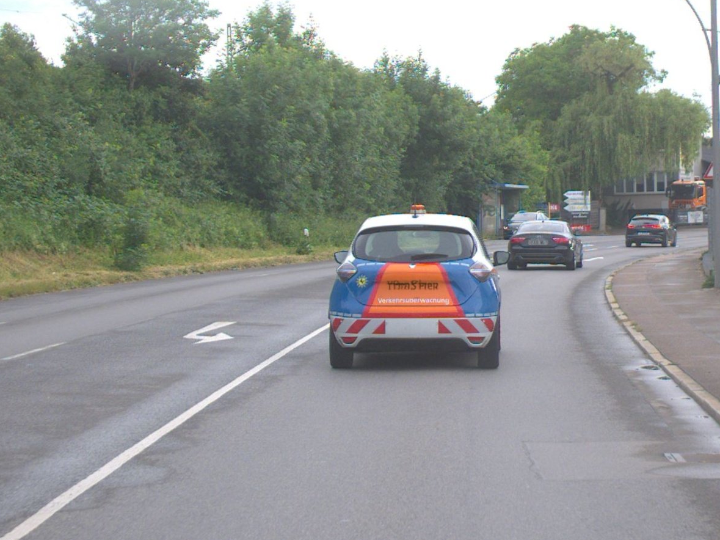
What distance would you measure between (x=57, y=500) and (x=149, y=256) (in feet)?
124

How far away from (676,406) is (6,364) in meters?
7.19

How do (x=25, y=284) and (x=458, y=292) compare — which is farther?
(x=25, y=284)

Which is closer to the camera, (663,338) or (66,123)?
(663,338)

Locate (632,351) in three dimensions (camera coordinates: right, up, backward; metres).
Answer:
(3.00, -0.89, -22.99)

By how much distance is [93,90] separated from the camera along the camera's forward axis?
57.0 metres

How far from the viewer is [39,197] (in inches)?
1823

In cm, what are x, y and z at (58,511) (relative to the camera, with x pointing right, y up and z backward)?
(-150, -120, -1054)

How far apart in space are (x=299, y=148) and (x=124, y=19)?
399 inches

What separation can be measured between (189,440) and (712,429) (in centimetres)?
377

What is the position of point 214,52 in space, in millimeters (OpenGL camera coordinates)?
(-4504, 6661, -64641)

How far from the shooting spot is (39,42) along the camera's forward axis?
55645mm

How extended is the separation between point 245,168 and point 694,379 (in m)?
52.5

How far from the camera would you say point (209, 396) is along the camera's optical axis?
55.3 ft

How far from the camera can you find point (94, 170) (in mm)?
52264

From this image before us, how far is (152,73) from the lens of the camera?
6539 centimetres

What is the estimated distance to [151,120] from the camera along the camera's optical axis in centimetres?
6381

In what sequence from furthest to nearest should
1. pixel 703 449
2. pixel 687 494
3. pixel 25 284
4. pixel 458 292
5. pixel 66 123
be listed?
pixel 66 123
pixel 25 284
pixel 458 292
pixel 703 449
pixel 687 494

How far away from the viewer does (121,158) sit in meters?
55.5

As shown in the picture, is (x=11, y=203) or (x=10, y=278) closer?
(x=10, y=278)

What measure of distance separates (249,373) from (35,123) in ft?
106

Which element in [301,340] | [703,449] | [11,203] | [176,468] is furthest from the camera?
[11,203]

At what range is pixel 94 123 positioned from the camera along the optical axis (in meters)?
55.6
